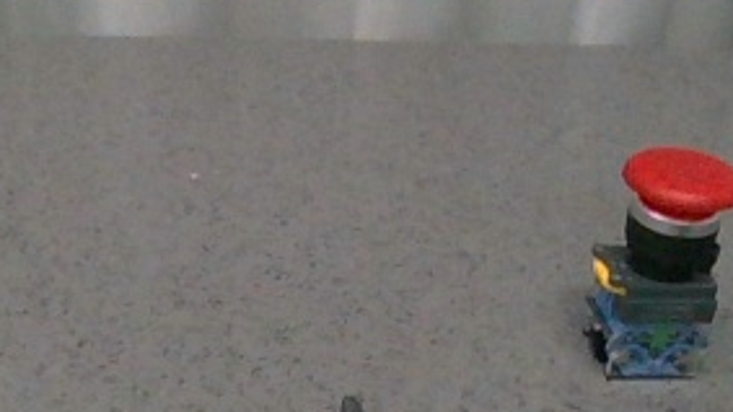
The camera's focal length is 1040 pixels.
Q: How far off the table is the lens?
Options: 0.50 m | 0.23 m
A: 0.23 m
